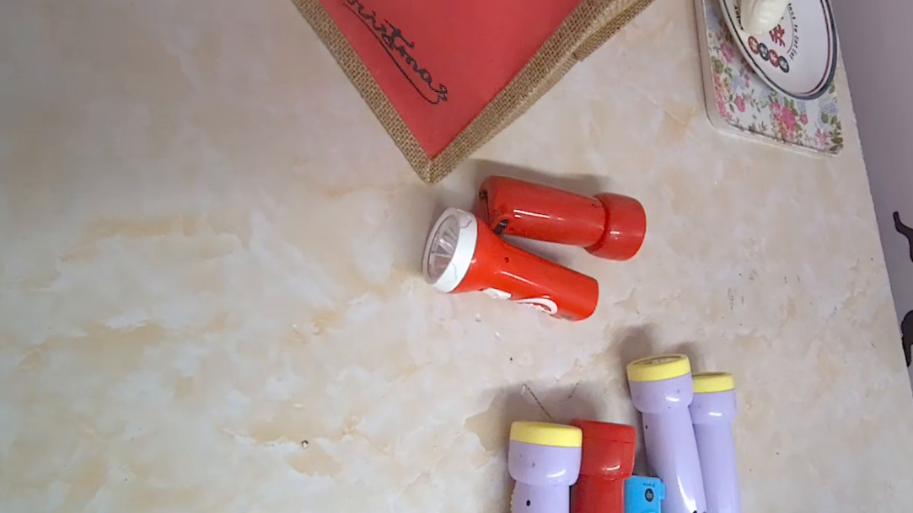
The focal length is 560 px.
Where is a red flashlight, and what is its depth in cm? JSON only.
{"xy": [522, 209], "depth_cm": 36.8}
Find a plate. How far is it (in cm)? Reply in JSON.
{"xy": [792, 58], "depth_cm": 62.2}
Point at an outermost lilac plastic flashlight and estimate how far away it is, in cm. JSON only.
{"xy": [545, 447], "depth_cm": 34.0}
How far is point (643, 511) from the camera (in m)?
0.387
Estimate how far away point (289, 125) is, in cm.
32.9
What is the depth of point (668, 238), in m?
0.488
